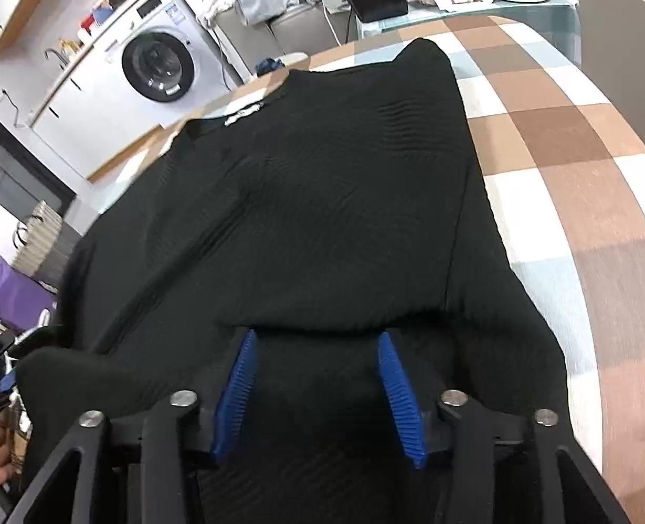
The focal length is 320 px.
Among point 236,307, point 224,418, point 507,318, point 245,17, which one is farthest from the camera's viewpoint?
point 245,17

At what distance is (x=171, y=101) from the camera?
176.5cm

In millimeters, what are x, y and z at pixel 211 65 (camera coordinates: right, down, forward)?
(-676, -1200, 1624)

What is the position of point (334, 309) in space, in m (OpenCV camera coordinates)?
(0.006, 0.025, 0.168)

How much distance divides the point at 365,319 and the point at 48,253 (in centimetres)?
175.2

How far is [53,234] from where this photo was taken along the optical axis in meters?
1.21

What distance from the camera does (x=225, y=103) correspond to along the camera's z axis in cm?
46.3

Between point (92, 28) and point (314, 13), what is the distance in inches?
71.09

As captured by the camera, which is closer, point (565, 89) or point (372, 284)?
point (372, 284)

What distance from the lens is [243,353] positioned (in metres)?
0.10

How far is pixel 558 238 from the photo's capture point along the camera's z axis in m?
0.16

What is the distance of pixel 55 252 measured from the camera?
1229mm

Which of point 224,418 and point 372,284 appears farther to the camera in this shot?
point 372,284

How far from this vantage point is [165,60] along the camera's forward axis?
1602 millimetres

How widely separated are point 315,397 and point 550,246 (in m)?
0.16

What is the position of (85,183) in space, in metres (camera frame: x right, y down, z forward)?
(-2.489, -0.815, 2.643)

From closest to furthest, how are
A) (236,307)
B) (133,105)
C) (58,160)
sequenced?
(236,307) < (133,105) < (58,160)

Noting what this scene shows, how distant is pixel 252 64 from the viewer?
143.5 centimetres

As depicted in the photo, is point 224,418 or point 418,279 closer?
point 224,418

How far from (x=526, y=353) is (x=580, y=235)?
3.69 inches

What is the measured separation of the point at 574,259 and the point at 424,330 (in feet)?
0.34

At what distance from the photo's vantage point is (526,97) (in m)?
0.22

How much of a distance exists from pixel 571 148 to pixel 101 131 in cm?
303.9
